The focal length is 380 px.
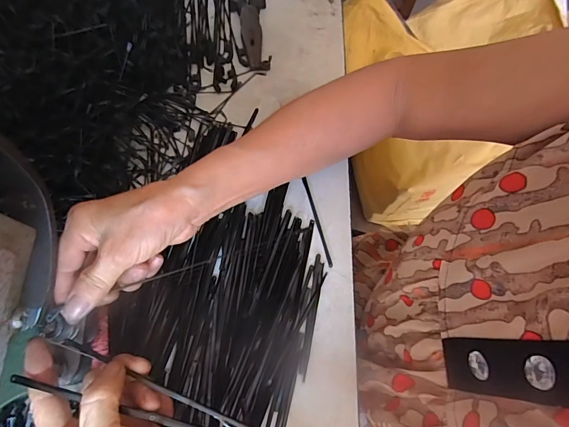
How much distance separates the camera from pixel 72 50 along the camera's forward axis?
1.123ft

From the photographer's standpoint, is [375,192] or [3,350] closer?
[3,350]

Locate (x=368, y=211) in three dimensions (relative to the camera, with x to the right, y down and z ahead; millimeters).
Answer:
(236, -6, 1098)

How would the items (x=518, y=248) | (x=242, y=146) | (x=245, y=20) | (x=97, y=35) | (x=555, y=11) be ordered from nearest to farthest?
(x=518, y=248) → (x=242, y=146) → (x=97, y=35) → (x=245, y=20) → (x=555, y=11)

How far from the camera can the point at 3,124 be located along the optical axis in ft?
1.02

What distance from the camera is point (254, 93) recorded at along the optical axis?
0.39 meters

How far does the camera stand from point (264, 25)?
1.368ft

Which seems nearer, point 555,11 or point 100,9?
point 100,9

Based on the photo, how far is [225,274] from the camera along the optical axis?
325 millimetres

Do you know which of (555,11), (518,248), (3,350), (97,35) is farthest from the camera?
(555,11)

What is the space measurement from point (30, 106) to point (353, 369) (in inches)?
14.05

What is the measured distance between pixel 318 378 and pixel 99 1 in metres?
0.40

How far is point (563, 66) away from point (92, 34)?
372mm

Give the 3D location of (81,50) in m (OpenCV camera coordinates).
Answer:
(-0.193, -0.154, 0.344)

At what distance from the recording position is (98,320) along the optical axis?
306 mm

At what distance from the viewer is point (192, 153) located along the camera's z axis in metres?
0.36

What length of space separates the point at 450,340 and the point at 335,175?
0.18 meters

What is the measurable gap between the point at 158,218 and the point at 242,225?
4.29 inches

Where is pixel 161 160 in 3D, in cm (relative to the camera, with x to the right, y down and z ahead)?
(-12.1, -5.2, 36.0)

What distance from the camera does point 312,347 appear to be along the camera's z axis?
0.32 metres

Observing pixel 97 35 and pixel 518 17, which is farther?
pixel 518 17

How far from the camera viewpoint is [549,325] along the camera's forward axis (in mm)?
190

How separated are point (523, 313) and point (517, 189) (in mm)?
71
